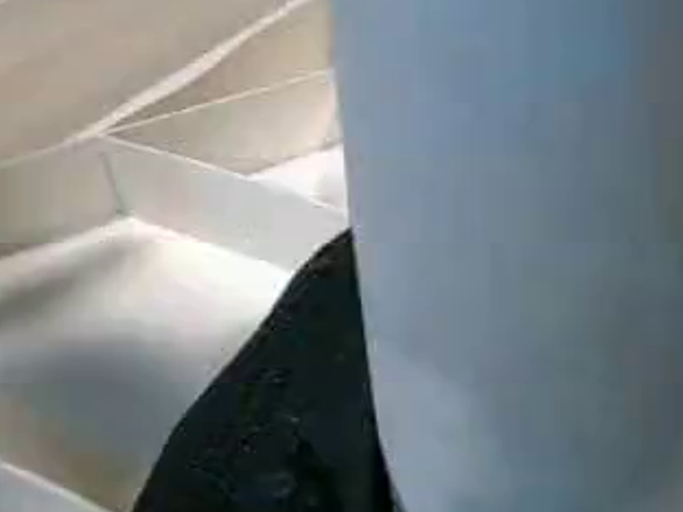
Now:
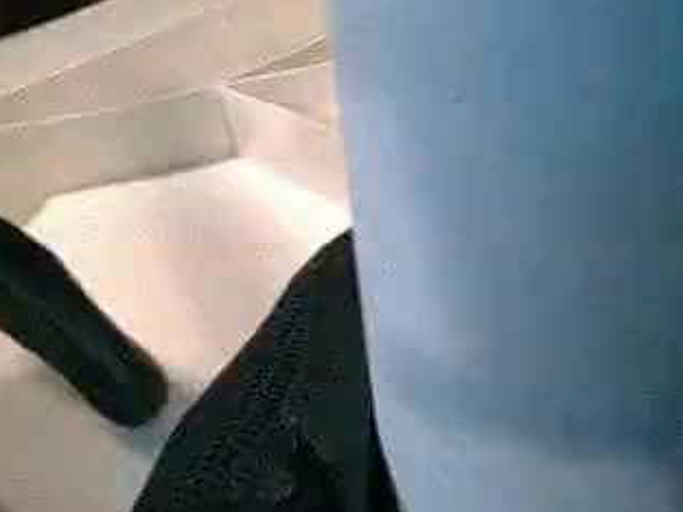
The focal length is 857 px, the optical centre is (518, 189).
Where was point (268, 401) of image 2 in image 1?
on the gripper
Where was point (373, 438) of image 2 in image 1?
on the gripper
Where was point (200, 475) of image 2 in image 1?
on the gripper
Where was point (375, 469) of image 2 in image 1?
on the gripper
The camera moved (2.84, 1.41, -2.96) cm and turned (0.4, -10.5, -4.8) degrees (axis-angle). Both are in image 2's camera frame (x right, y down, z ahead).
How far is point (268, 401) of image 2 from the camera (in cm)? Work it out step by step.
Match in image 1: it moves with the camera, so can't triangulate
Depth: about 6.8 cm
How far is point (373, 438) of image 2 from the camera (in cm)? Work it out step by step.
Match in image 1: it moves with the camera, so can't triangulate
Depth: about 7.1 cm
